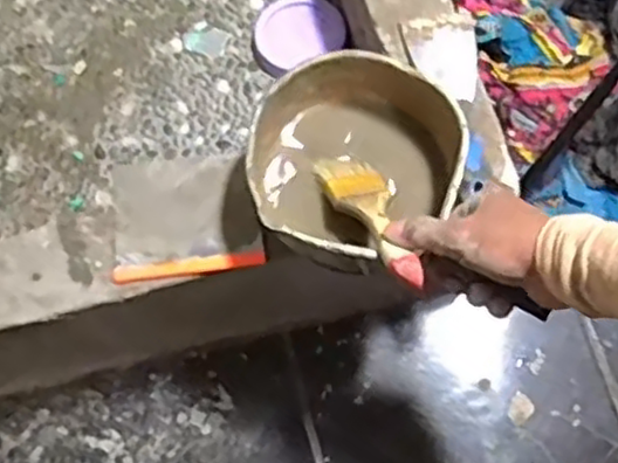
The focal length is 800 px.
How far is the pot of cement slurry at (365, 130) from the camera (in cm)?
62.7
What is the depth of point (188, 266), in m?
0.64
